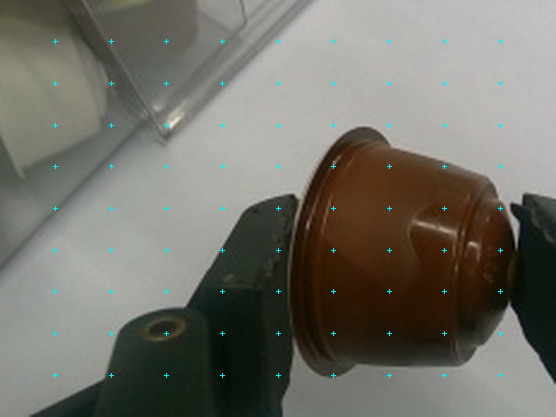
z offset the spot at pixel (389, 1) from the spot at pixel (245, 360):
0.149 m.
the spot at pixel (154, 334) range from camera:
0.070 m.
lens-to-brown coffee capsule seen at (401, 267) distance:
0.085 m.
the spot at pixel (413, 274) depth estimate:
0.084 m.
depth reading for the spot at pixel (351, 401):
0.164 m.
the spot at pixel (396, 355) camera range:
0.090 m.
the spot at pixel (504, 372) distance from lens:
0.162 m.
